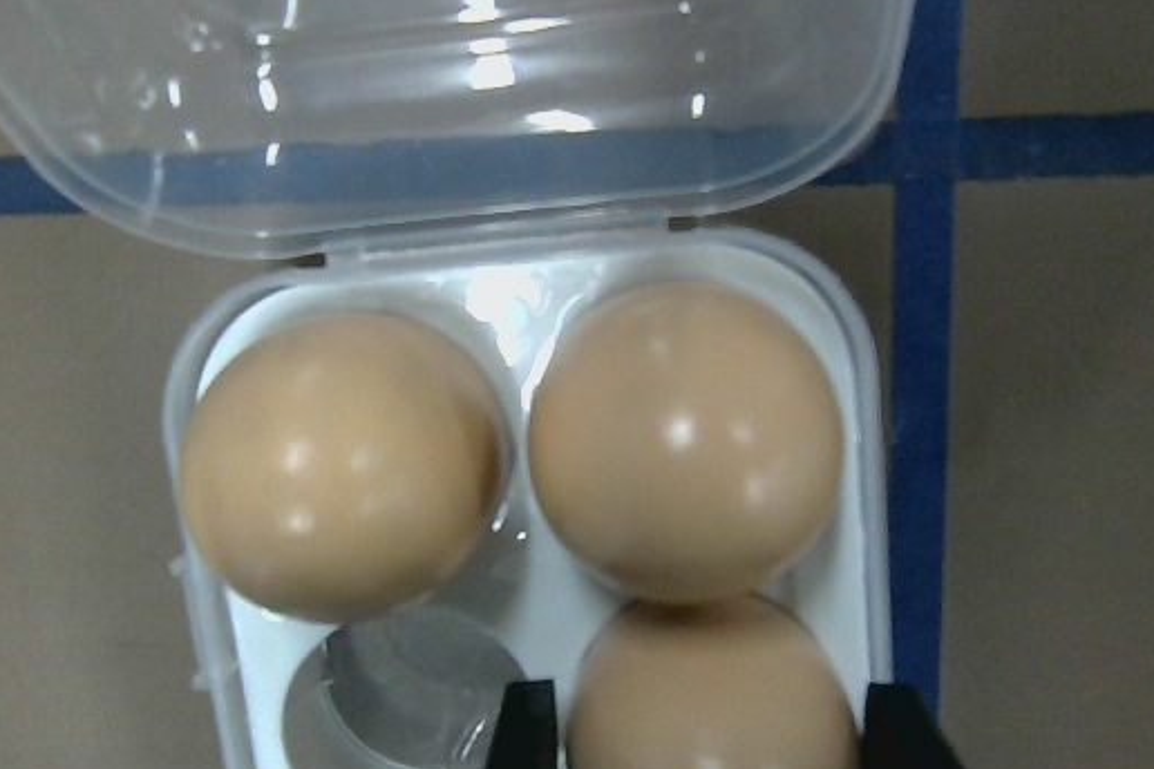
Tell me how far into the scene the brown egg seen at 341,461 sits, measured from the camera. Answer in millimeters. 124mm
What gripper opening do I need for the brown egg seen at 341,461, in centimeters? 4.0cm
